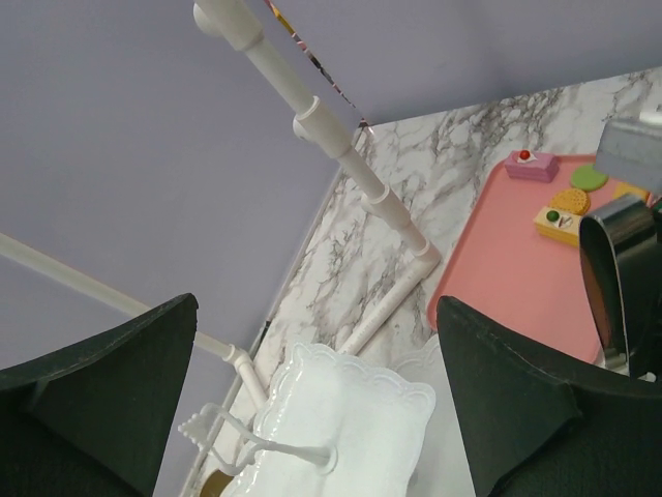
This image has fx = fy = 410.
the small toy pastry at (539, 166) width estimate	3.7 centimeters
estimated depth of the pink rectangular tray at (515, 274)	54.4 centimeters
